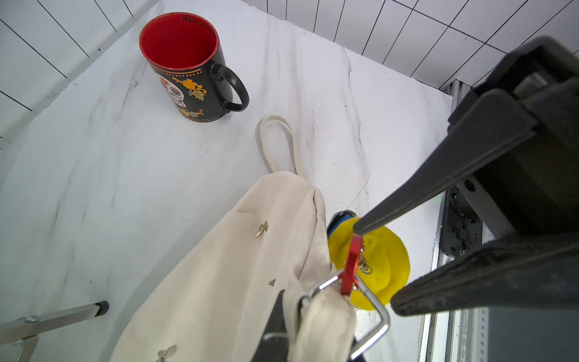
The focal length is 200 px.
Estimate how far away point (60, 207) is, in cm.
28.7
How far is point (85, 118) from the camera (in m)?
0.33
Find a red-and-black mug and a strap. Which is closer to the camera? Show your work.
Red-and-black mug: at (179, 44), depth: about 31.3 cm
Strap: at (280, 118), depth: about 38.1 cm
Depths: 31.3 < 38.1
Closer: red-and-black mug
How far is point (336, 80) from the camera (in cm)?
43.5
